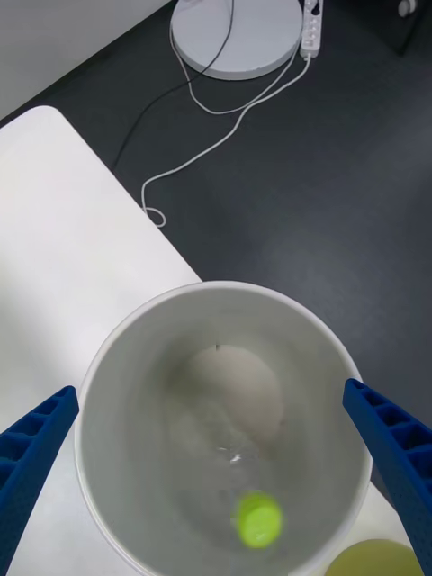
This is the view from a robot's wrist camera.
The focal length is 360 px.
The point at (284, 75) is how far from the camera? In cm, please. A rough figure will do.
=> 148 centimetres.
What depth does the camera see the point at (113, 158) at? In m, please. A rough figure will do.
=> 1.43 metres.
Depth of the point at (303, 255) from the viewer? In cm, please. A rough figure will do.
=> 127 centimetres.
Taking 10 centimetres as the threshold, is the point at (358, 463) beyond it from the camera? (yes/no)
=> Yes.
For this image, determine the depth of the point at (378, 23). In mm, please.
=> 1525 millimetres.
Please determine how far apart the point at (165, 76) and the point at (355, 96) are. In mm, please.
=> 806 millimetres.
